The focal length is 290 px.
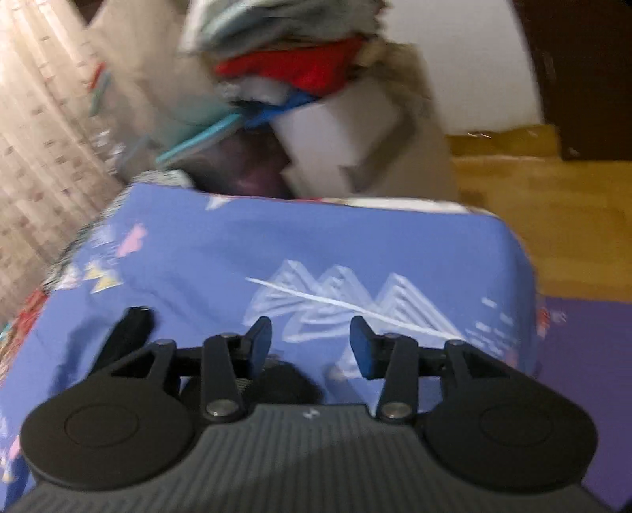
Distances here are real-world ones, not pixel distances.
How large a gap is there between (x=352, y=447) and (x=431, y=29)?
1.47 metres

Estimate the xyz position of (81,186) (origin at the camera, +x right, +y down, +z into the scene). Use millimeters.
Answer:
(-1035, -284, 935)

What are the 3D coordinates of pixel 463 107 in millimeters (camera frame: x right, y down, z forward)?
(761, -716, 1153)

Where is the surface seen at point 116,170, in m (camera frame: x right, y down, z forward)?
(-0.891, -0.360, 1.030)

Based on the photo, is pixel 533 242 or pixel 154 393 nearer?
pixel 154 393

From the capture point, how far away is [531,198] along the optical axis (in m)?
0.95

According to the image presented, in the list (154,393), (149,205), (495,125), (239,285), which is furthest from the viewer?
(495,125)

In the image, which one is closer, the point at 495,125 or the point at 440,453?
the point at 440,453

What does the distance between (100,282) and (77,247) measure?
37.1 cm

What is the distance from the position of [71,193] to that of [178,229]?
94.4cm

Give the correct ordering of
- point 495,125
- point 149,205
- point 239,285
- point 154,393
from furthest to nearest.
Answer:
point 495,125 > point 149,205 > point 239,285 > point 154,393

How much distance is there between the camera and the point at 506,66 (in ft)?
2.81

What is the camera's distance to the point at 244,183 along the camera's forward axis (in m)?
0.53

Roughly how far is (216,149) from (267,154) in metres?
0.10

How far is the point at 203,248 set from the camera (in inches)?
16.85

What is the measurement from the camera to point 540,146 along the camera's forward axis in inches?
39.82

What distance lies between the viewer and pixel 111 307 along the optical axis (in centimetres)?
47.5

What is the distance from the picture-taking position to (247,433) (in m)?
0.05

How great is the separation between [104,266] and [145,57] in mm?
452

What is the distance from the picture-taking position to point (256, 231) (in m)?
0.40

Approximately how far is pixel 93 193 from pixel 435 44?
1.72m

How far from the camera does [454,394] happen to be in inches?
2.13

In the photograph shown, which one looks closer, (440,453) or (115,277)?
(440,453)
